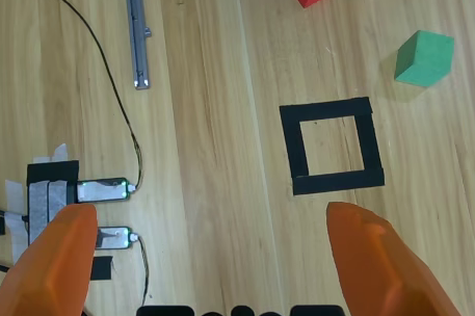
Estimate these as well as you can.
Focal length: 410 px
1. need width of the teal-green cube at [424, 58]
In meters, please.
0.056
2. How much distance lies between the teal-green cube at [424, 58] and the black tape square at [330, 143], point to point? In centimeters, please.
12.8
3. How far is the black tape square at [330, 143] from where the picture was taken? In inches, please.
17.7
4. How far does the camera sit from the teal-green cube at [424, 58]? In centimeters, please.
42.2
